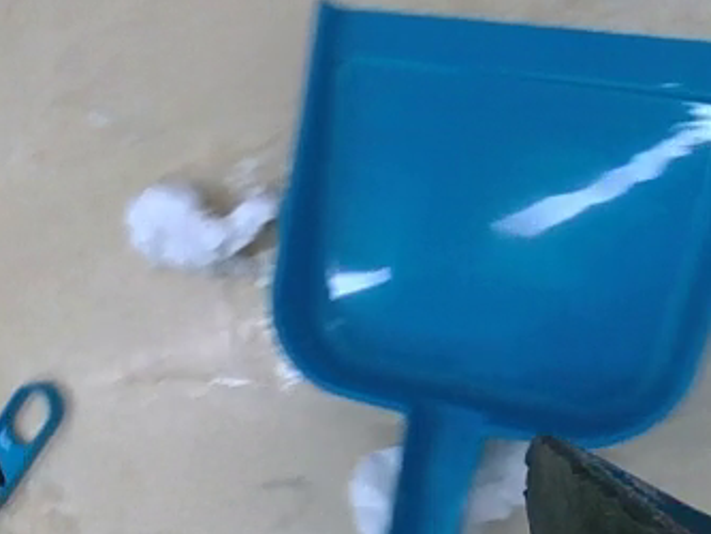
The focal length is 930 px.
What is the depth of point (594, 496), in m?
0.119
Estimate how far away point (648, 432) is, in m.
0.254
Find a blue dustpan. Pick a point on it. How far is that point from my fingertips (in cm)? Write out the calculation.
Where the fingertips would meet: pixel (250, 510), depth: about 14.8 cm
Blue dustpan: pixel (519, 195), depth: about 25.7 cm
Forward = object depth - fingertip depth = 25.7 - 14.8 = 10.9 cm
Right of the fingertips: about 7.3 cm
Down from the fingertips: about -6.8 cm
Distance = sqrt(forward^2 + right^2 + down^2) = sqrt(10.9^2 + 7.3^2 + (-6.8)^2) = 14.8 cm
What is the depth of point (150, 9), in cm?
29.9
